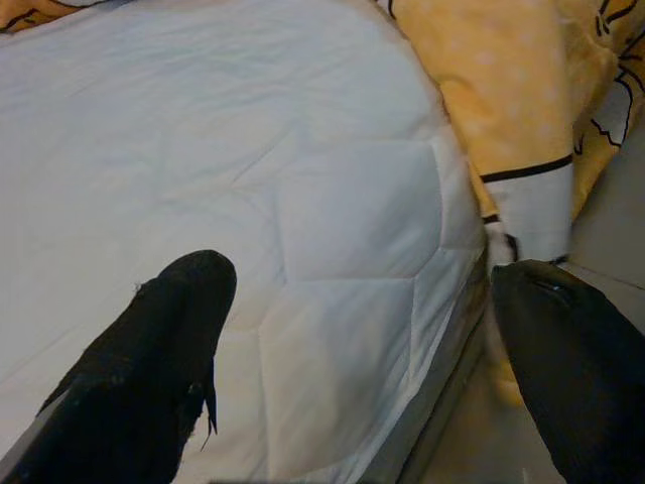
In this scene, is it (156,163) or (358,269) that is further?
(156,163)

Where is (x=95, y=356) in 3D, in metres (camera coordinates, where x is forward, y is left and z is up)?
(0.062, 0.035, -0.017)

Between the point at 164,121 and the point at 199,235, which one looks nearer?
the point at 199,235

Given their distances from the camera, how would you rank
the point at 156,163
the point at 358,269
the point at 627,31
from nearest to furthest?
the point at 358,269, the point at 156,163, the point at 627,31

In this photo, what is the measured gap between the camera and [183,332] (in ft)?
0.239

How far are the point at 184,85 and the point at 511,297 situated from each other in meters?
0.390

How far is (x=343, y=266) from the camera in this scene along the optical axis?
0.275 m

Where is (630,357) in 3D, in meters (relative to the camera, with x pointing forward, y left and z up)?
(0.063, -0.048, -0.018)

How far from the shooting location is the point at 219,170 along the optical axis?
0.326 metres

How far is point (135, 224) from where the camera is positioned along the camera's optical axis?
318mm

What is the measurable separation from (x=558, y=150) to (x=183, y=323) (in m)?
0.311

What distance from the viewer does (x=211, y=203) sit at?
0.310 meters

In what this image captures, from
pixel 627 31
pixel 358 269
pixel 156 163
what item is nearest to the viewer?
pixel 358 269

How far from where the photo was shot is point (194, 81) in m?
0.399

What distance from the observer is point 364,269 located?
0.277m

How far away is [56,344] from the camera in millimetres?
279

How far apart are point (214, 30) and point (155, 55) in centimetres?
7.0

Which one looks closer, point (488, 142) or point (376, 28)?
point (488, 142)

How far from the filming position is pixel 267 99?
0.356 metres

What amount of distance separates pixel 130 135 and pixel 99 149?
0.106ft

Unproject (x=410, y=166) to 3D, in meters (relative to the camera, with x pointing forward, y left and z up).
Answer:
(0.306, -0.065, 0.056)

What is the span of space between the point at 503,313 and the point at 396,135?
0.240 m

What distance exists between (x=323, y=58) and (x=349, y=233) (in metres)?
0.179
